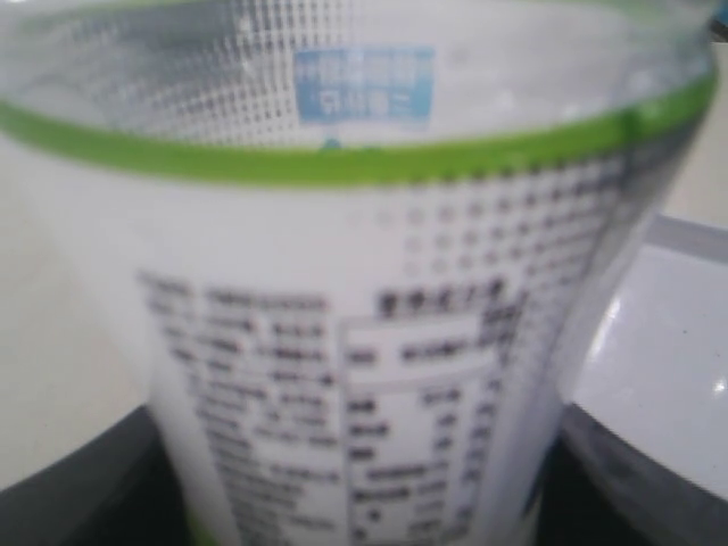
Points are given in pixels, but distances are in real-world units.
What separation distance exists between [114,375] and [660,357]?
0.20m

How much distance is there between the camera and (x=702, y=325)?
222 millimetres

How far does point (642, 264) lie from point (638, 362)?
67mm

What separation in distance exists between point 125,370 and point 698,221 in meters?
0.26

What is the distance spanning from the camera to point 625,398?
0.19 metres

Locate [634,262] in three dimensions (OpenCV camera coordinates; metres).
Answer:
(0.125, 0.007, 0.259)

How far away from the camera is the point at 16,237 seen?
308 millimetres

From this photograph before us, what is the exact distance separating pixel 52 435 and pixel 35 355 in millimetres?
47

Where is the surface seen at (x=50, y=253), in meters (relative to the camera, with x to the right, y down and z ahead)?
(-0.160, 0.003, 0.291)

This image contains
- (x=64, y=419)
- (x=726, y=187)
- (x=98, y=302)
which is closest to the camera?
(x=64, y=419)

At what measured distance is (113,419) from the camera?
0.644 ft

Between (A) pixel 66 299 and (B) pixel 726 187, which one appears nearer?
(A) pixel 66 299

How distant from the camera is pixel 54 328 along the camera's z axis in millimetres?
240

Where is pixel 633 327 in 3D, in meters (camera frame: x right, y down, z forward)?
(0.107, 0.031, 0.223)

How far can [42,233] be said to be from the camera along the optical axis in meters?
0.31

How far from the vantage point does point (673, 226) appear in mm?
268

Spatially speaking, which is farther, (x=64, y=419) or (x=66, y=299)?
(x=66, y=299)

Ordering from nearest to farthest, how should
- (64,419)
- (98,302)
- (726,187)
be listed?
1. (64,419)
2. (98,302)
3. (726,187)

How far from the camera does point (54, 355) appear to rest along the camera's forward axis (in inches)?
8.86

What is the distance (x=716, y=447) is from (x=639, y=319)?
6.1 centimetres

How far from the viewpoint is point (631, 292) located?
0.24 metres

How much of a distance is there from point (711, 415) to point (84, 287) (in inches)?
10.20
